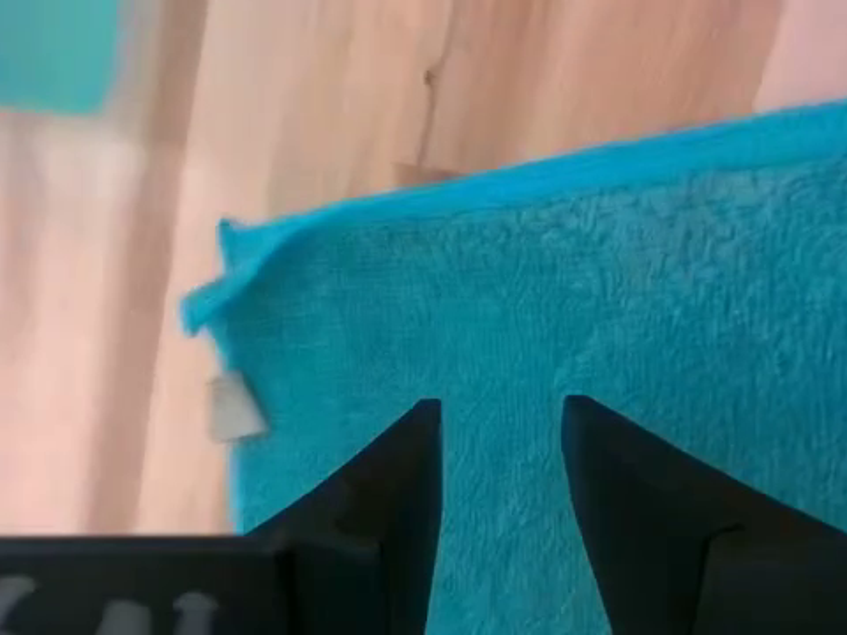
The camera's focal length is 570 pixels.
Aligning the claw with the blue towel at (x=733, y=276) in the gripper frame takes 4.7 centimetres to the right and 2.5 centimetres up.
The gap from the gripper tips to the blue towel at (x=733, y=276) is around 5.5 centimetres.
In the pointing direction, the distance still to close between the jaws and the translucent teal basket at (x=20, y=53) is 11.3 centimetres.
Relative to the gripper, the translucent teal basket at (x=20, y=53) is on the left.
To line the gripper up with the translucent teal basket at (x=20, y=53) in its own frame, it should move 15.4 centimetres to the left and 7.6 centimetres up.
